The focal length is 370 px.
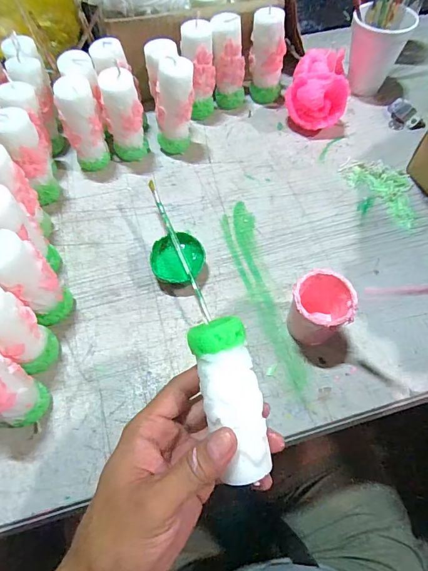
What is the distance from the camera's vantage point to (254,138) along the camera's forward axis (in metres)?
0.500

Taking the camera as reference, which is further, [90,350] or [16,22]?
[16,22]

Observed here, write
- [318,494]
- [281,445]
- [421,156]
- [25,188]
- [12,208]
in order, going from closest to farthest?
[281,445] → [12,208] → [25,188] → [421,156] → [318,494]

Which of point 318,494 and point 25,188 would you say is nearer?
point 25,188

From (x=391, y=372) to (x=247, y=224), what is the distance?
0.210m

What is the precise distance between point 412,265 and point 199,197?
9.73 inches

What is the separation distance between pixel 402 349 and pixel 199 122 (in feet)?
1.270

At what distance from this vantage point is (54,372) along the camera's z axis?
0.343 metres

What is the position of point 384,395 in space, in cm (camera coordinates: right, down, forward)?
(15.2, 9.8, 33.5)

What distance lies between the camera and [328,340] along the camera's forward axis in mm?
355

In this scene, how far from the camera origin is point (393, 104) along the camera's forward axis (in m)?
0.520

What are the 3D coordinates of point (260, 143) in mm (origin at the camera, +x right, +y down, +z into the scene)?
(61, -187, 494)

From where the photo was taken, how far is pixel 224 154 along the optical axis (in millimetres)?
484

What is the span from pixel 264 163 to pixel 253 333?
0.764 ft

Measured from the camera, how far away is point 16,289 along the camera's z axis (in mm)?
302

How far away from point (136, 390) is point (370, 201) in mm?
333

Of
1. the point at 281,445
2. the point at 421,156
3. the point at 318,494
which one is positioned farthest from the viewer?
the point at 318,494

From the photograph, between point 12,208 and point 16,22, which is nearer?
point 12,208

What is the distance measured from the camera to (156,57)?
407mm

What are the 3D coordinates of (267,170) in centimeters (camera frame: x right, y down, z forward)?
(6.7, -14.3, 46.9)

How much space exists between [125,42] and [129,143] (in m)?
0.120

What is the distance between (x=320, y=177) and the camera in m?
0.459

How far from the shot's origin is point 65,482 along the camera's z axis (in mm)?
305
